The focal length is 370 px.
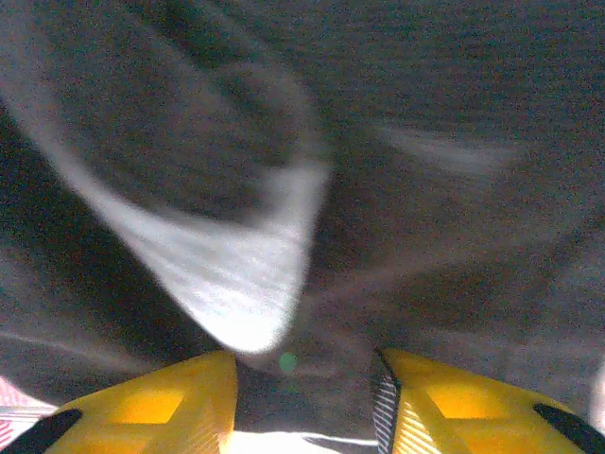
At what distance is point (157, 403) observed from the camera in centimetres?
7.1

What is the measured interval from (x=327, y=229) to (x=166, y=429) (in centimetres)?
4.6

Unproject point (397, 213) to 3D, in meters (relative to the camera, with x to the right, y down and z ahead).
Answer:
(0.019, -0.003, 0.071)

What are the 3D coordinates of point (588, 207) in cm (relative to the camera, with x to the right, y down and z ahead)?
(4.9, -0.4, 6.2)

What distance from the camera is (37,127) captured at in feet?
0.22

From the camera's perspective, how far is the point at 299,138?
0.201ft

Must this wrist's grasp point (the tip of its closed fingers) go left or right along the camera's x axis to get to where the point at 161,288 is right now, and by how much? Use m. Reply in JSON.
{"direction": "left", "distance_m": 0.036}

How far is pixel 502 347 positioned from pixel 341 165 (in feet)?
0.24

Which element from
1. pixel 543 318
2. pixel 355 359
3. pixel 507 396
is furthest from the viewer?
pixel 355 359

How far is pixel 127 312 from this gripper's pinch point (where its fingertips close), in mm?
47

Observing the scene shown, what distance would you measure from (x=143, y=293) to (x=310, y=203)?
51 mm

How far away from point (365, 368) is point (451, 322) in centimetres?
3.1

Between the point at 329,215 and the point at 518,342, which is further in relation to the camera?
the point at 518,342

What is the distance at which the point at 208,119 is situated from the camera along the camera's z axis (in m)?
0.06

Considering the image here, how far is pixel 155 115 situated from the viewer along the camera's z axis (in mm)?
63

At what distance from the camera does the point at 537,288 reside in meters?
0.08

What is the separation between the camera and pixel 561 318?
0.09 meters

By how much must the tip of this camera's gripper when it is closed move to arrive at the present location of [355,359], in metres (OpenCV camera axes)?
(0.016, 0.004, 0.018)

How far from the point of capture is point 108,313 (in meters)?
0.09

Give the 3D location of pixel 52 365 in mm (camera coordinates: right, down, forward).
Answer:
(-67, 38, 101)

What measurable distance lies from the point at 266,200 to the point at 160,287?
39 millimetres

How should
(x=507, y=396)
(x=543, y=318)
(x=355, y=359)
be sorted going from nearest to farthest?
(x=507, y=396) → (x=543, y=318) → (x=355, y=359)

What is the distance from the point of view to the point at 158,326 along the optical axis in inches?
3.84

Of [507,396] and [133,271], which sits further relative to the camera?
[133,271]

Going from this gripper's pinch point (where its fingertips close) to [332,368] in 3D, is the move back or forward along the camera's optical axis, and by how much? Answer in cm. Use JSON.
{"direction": "forward", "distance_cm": 1.9}

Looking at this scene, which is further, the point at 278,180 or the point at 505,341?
the point at 505,341

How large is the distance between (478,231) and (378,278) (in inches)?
1.02
